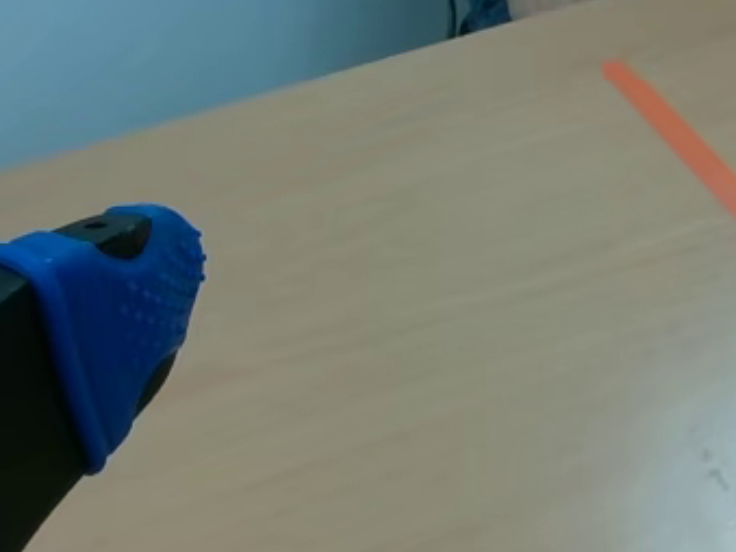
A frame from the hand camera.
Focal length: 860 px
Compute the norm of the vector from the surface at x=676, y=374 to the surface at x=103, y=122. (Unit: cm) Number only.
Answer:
78.0
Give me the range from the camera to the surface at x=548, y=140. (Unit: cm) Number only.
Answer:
51.5
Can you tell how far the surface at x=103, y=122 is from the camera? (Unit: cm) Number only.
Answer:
98.5
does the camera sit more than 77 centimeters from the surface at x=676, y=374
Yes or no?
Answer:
No
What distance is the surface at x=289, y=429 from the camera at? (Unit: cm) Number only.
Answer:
40.6
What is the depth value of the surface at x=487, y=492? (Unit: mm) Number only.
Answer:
358
